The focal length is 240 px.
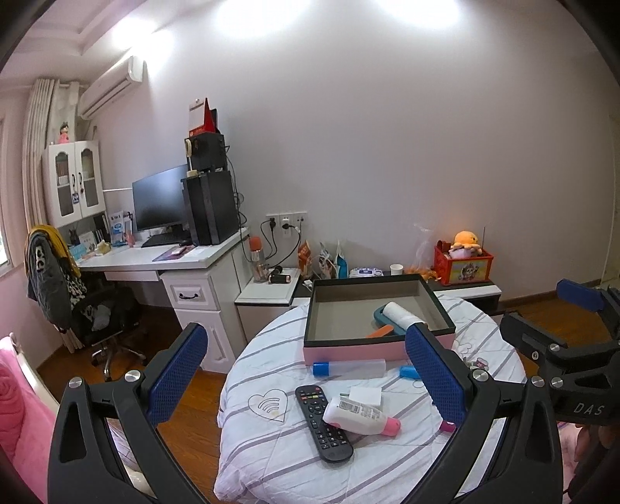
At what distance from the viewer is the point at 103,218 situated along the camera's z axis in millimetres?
1591

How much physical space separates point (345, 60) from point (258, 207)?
1037 millimetres

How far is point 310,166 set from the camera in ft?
4.13

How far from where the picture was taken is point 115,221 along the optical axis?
5.203ft

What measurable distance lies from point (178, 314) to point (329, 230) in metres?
0.95

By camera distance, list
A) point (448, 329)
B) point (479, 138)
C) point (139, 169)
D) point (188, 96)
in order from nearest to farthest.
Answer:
point (448, 329) → point (479, 138) → point (188, 96) → point (139, 169)

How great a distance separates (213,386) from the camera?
1125mm

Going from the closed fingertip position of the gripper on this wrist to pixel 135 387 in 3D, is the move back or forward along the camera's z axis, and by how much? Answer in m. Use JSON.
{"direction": "back", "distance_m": 0.075}

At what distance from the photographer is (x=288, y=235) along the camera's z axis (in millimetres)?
1412

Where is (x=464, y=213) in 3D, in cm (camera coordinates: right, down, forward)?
(95.1, -24.7, 116.6)

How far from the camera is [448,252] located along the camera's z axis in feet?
3.88

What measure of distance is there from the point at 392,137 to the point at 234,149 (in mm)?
912

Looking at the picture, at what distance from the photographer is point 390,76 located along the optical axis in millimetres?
991

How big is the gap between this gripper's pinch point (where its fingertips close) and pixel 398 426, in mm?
257

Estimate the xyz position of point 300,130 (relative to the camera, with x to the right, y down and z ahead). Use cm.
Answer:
(-1.5, -68.8, 119.8)

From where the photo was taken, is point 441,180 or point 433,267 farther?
point 433,267

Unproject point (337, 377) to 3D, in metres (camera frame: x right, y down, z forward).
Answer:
(0.058, 0.208, 0.368)

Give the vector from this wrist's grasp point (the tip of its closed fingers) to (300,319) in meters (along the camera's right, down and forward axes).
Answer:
(-0.006, 0.114, 0.411)

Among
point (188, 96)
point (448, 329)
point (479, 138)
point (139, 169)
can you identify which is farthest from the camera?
point (139, 169)

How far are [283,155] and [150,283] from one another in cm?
159.9

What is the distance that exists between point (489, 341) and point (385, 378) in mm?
243

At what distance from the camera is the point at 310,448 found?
0.792 ft

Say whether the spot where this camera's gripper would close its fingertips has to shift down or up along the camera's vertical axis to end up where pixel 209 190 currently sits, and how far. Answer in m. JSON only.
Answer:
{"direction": "up", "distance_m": 0.344}

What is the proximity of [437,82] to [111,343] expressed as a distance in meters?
2.70

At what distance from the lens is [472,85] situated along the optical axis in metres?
0.88

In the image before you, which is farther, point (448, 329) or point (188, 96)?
point (188, 96)

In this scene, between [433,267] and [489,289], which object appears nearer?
[489,289]
